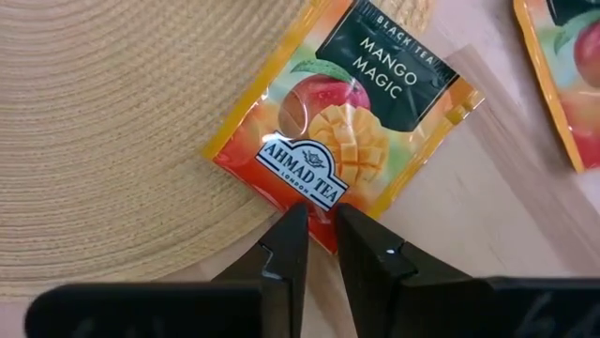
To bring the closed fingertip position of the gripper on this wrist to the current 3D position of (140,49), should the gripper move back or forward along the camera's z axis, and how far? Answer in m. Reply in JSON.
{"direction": "forward", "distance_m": 0.018}

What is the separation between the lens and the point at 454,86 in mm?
102

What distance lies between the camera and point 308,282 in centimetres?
11.0

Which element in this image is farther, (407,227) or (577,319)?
(407,227)

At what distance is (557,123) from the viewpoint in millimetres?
103

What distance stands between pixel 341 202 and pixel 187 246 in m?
0.061

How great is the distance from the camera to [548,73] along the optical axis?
106mm

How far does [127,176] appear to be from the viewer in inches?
4.79

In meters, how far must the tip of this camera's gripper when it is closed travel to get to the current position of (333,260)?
0.015

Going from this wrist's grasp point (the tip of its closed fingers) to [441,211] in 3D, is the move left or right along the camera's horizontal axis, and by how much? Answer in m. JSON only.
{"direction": "right", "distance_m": 0.040}

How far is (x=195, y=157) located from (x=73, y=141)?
5.4 cm

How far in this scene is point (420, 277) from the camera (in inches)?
2.34

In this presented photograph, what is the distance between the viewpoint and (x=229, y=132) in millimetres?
107

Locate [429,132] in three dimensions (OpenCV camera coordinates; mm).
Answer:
(45, -12, 104)

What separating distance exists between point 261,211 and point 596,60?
0.419ft

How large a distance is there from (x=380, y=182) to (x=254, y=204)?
0.046 metres

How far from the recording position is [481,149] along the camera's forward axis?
109 mm

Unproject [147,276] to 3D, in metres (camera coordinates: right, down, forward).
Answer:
(-0.057, 0.041, 0.116)

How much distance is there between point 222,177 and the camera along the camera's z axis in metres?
0.117

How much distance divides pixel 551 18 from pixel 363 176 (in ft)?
0.291

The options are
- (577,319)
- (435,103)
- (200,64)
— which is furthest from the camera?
(200,64)

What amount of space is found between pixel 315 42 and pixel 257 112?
3.0 cm

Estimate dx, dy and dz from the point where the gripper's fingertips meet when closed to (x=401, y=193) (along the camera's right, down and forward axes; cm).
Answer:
(2.7, -1.0, 0.1)

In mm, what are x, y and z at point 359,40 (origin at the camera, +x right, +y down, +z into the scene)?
(21, -42, 100)

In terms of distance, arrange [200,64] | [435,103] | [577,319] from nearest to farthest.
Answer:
1. [577,319]
2. [435,103]
3. [200,64]

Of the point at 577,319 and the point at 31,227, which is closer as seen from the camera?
the point at 577,319
